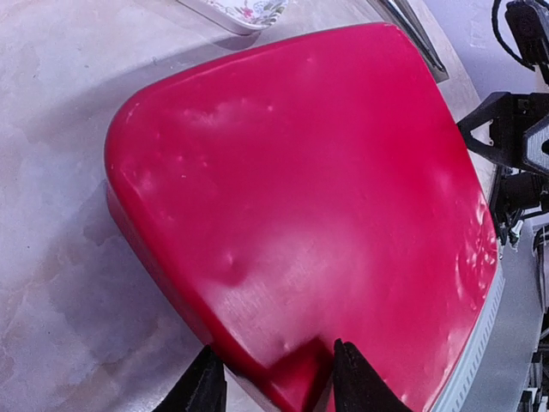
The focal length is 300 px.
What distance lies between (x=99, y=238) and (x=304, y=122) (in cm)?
9.6

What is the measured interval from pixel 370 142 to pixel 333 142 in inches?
0.80

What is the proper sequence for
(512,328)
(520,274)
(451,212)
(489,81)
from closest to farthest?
(451,212)
(512,328)
(520,274)
(489,81)

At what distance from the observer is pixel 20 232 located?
0.10 metres

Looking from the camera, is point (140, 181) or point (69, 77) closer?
point (140, 181)

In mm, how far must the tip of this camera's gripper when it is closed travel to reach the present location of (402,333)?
52

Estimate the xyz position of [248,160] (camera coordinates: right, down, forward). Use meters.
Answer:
(-0.008, -0.013, 0.085)

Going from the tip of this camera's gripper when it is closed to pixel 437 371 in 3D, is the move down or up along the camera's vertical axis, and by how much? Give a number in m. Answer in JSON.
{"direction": "down", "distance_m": 0.029}

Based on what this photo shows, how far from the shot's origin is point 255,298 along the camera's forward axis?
79 mm

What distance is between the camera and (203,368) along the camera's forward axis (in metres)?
0.08

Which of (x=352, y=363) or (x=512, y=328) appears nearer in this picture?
(x=352, y=363)

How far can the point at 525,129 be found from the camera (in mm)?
189

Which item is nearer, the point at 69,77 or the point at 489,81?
the point at 69,77

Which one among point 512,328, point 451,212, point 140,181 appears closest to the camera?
point 140,181

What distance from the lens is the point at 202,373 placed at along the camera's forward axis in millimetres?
73

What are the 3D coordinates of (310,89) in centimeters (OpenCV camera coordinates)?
(1.2, -4.2, 10.3)

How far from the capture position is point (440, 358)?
0.12 m

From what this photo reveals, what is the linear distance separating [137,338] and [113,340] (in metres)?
0.01

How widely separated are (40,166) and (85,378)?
9.4 cm

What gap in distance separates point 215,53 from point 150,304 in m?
0.14

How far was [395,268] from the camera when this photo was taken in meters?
0.11

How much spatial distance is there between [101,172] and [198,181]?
0.07m

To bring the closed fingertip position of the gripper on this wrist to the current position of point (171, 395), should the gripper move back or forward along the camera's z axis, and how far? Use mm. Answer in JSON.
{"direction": "back", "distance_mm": 32}

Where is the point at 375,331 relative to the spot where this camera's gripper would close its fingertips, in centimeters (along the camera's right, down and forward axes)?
(3.5, -0.5, 0.7)

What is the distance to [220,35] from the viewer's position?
0.549 ft

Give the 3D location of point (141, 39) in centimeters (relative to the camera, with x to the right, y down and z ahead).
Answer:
(-7.4, -9.2, 13.9)

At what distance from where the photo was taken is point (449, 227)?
0.14 meters
